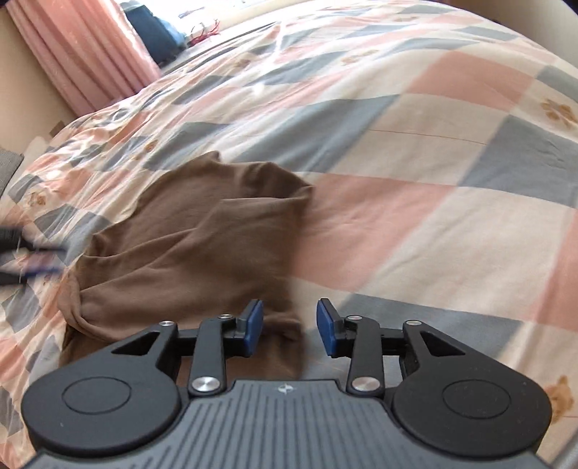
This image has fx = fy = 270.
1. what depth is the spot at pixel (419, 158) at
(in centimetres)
About 24.6 cm.
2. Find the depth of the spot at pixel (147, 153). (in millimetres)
517 mm or so.
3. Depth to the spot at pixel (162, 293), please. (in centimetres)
Estimated at 26.2 cm.
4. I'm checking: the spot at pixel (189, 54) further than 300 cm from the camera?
no
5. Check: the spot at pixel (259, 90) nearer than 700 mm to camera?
yes
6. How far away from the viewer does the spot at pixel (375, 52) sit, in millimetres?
About 387 mm.
